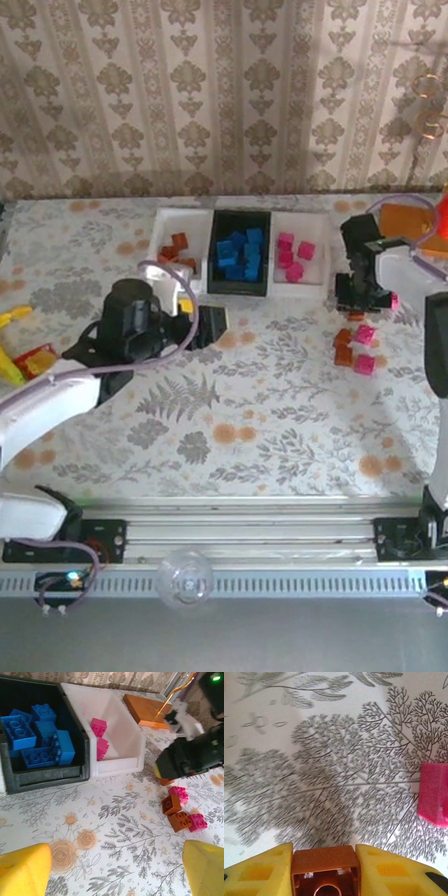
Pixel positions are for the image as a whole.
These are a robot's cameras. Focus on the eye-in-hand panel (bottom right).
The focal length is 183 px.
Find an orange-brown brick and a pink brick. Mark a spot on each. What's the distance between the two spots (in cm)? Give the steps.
Orange-brown brick: pixel (322, 861), depth ≈ 7.5 cm
Pink brick: pixel (445, 794), depth ≈ 8.6 cm
Gap across the image ≈ 6.5 cm
Depth gap = 8.6 - 7.5 = 1.1 cm
Total distance = √(gap across the image² + depth gap²) = √(6.5² + 1.1²) = 6.6 cm
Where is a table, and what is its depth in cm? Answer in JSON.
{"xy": [312, 765], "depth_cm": 10.4}
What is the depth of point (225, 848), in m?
0.11
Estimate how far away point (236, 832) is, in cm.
11.1
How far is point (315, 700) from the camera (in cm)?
9.8
